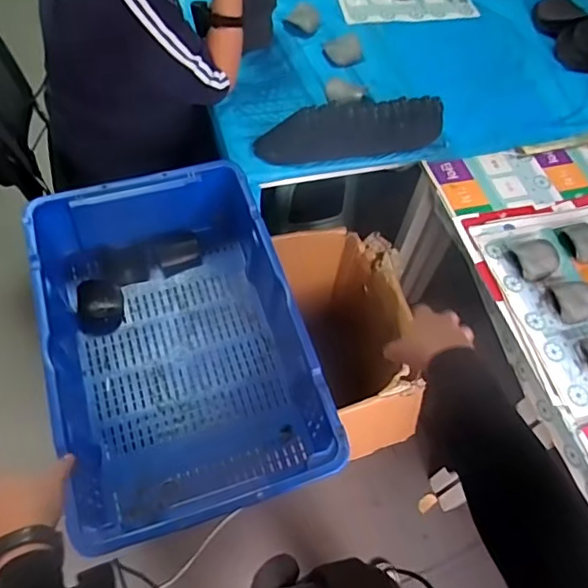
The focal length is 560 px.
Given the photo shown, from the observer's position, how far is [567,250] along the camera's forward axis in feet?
3.723

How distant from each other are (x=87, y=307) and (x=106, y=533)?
500 millimetres

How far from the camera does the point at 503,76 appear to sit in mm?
1549

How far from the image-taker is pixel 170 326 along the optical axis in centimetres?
115.6

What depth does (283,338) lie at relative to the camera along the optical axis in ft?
3.767

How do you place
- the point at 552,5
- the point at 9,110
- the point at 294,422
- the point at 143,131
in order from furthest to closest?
the point at 552,5
the point at 9,110
the point at 143,131
the point at 294,422

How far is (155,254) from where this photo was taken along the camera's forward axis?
121.0 centimetres

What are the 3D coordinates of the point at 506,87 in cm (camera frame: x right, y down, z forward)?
(57.4, -55.9, 151.9)

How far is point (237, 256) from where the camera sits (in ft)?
4.034

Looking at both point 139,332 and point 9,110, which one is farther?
point 9,110

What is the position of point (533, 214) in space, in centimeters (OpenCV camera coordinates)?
(51.5, -17.2, 121.2)

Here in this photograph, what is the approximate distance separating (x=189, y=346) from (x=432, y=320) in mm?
604

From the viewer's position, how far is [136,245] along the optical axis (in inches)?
47.70

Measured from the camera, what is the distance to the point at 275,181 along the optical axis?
1.248 m

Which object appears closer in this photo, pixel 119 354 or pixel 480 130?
pixel 119 354

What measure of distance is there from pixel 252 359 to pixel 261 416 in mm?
122

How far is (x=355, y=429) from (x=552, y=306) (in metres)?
0.454

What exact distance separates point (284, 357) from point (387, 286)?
0.306 meters

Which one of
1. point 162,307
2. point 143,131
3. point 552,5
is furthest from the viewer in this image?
point 552,5

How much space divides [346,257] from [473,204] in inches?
13.63

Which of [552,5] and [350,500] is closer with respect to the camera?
[350,500]

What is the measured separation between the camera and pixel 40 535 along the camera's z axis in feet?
1.652

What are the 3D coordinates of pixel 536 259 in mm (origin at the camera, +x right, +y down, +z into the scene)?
(460, -66, 1069)
